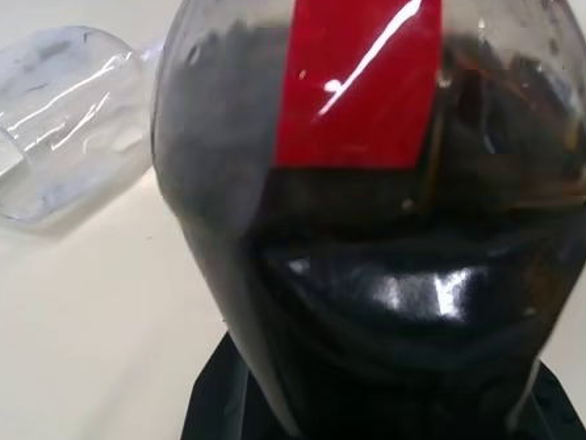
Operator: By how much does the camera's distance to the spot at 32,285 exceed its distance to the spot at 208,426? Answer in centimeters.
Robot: roughly 14.5 cm
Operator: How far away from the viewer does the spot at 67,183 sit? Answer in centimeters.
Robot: roughly 22.8 cm
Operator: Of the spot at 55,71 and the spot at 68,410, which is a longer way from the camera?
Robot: the spot at 55,71
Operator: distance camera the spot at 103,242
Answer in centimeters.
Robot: roughly 22.5 cm
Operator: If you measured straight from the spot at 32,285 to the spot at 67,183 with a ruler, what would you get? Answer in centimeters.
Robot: roughly 4.7 cm
